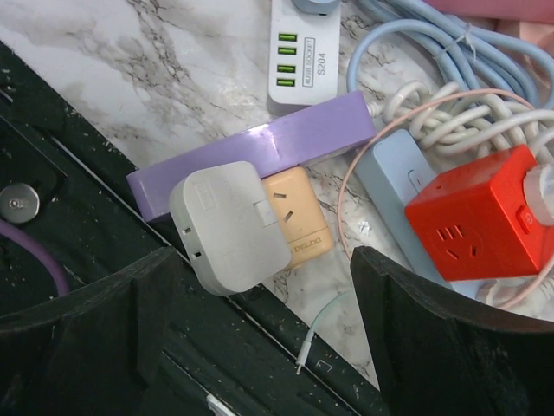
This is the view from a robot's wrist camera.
If the white USB charger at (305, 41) and the blue-grey power strip at (393, 171) swapped places, which way would the blue-grey power strip at (393, 171) have to move across the image, left or right?
Left.

If x-coordinates increased from the right edge toward the left edge, would the blue-grey power strip at (393, 171) have a higher x-coordinate than the white USB charger?
No.

Of the gripper's right or left sides in the wrist camera view, which one lacks the purple power strip at (338, 125)?
Left.

